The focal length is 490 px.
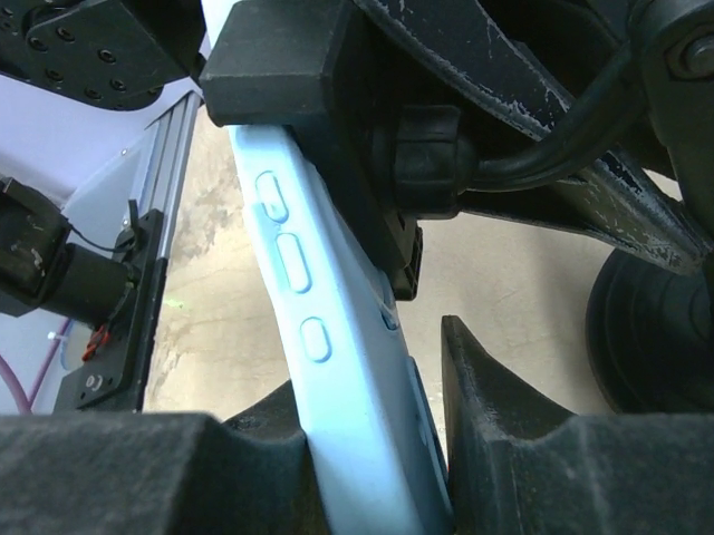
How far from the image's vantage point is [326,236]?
0.077 m

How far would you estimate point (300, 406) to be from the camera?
0.071m

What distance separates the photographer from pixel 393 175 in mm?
93

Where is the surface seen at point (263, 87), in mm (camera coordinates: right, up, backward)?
(-14, 28, -77)

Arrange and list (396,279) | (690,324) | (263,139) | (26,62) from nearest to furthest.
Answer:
(263,139)
(396,279)
(690,324)
(26,62)

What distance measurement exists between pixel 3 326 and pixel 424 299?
603mm

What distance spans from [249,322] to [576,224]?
0.255 meters

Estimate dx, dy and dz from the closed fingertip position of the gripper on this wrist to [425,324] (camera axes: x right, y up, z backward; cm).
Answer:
(1.9, -1.1, -8.8)

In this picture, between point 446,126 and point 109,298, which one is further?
point 109,298

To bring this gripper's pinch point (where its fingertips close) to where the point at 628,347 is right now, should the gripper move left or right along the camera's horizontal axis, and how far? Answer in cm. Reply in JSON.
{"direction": "right", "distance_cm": 7.9}

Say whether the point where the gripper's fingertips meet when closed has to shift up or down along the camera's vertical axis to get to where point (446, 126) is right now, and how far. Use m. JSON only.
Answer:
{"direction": "up", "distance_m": 0.045}

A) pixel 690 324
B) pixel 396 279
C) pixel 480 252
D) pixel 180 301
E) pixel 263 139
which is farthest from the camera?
pixel 180 301

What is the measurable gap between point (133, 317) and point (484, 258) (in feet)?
1.034

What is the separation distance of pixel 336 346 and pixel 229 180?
0.382 m

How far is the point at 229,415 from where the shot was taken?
30.8 centimetres

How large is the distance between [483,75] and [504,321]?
143 mm

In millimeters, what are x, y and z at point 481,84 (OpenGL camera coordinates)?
(23, 33, -86)

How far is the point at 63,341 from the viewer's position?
49.8 centimetres

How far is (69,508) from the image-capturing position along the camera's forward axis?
3.3cm

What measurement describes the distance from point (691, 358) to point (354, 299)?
0.128m

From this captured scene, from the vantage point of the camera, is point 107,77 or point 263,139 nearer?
point 263,139

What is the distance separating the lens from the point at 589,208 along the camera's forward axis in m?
0.109

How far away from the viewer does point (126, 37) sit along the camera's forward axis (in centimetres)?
16.1

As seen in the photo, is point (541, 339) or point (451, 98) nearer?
point (451, 98)

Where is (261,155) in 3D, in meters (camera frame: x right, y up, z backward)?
(-0.015, 0.018, -0.080)

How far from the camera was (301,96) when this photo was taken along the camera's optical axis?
7.6 centimetres

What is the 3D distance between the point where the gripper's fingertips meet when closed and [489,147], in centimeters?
6.6
